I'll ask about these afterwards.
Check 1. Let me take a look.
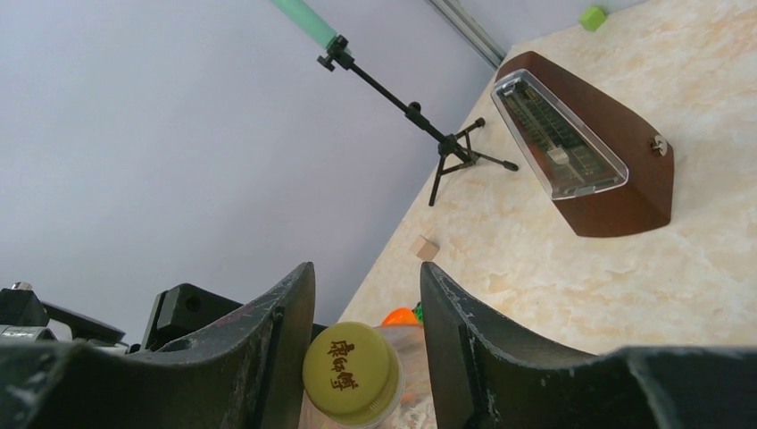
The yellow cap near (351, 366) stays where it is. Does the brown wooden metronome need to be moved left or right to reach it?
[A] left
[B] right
[A] left
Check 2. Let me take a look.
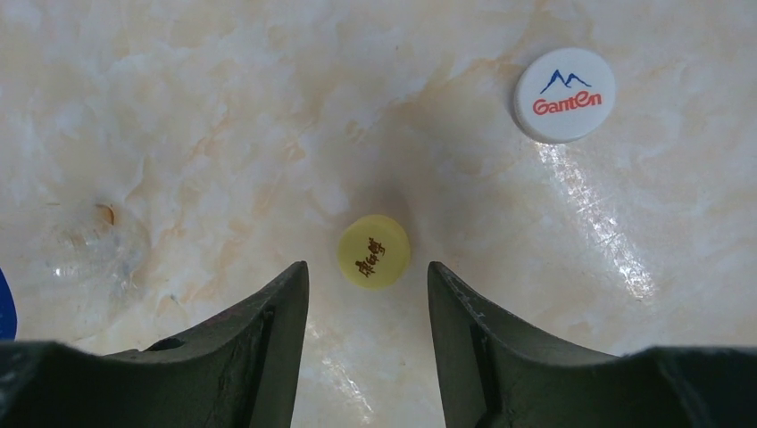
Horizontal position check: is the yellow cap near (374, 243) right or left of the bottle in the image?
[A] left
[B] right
[B] right
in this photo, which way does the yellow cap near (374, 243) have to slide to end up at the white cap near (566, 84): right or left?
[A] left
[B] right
[B] right
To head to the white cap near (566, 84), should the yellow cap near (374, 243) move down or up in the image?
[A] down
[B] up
[B] up
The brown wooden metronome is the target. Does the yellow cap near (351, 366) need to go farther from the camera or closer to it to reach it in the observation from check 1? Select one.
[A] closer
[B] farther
[B] farther
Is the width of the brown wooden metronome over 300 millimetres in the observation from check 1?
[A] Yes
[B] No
[B] No
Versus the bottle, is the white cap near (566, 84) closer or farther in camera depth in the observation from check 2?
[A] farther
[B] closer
[B] closer
